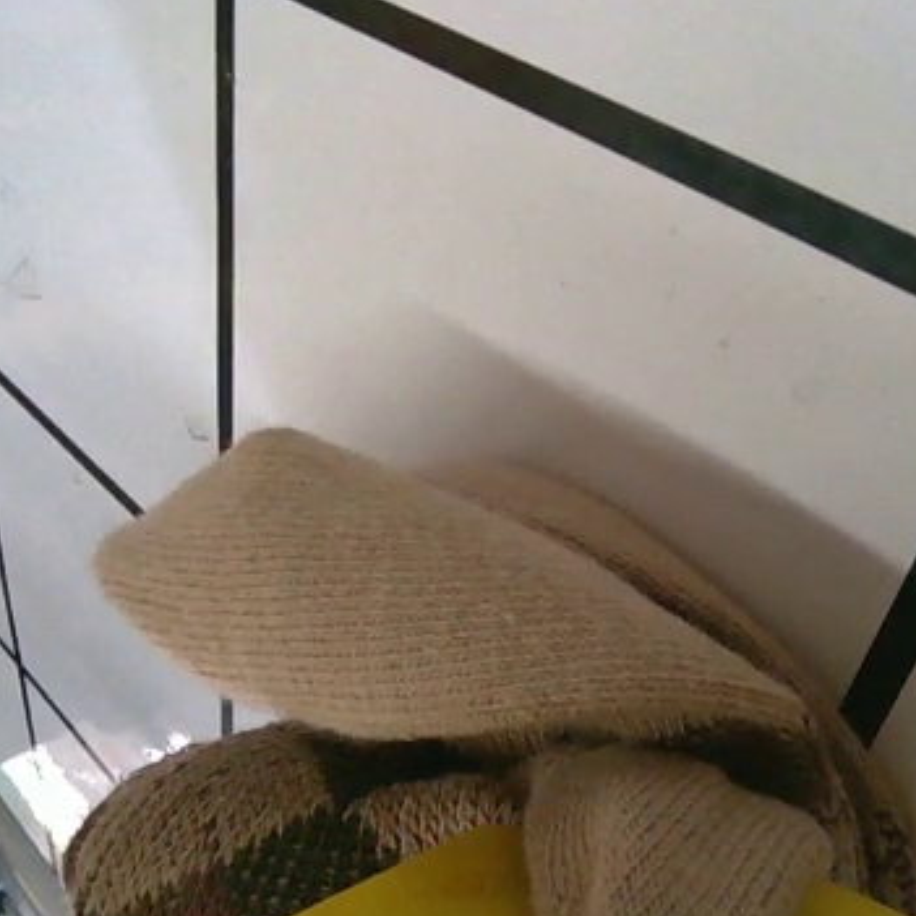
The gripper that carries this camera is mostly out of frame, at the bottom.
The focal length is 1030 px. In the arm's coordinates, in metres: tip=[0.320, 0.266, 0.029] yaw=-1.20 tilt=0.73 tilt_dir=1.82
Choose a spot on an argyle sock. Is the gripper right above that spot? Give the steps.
Argyle sock: pixel (437, 622)
Where the gripper would land: (717, 771)
Error right in the picture: about -0.007 m
Error up in the picture: about 0.029 m
Picture right, in the arm's axes = (cos(yaw), sin(yaw)) = (cos(-1.20), sin(-1.20)) = (0.362, -0.932)
Picture up, in the arm's axes = (-sin(yaw), cos(yaw)) = (0.932, 0.362)
Move = error right * picture right + error up * picture up = -0.007 * (0.362, -0.932) + 0.029 * (0.932, 0.362) = (0.024, 0.017) m
Target = tip + move = (0.320, 0.266) + (0.024, 0.017) = (0.344, 0.283) m
Distance to move = sqrt(0.024^2 + 0.017^2) = 0.029 m
Lined up (within 0.02 m)? 0.029 >= 0.02, so no
